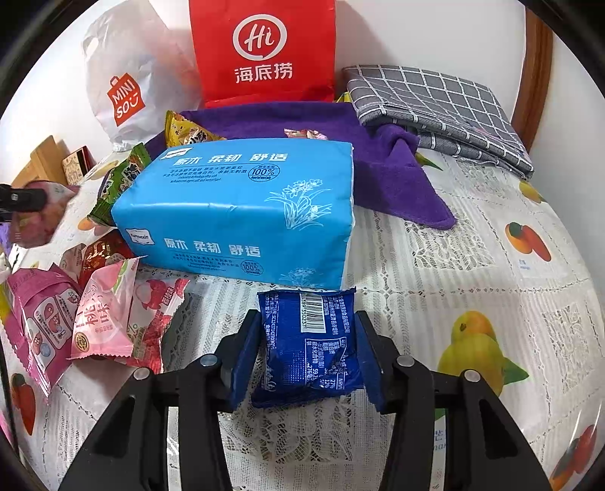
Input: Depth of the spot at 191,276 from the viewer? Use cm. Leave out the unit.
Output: 15
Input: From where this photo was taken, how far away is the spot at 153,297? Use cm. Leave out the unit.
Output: 12
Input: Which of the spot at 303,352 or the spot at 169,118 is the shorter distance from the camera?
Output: spot at 303,352
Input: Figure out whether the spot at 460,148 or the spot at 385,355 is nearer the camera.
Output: spot at 385,355
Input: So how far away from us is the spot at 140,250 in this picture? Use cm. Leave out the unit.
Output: 14
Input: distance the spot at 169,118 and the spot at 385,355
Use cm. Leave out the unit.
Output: 32
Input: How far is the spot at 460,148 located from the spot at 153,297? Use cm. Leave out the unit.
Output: 38
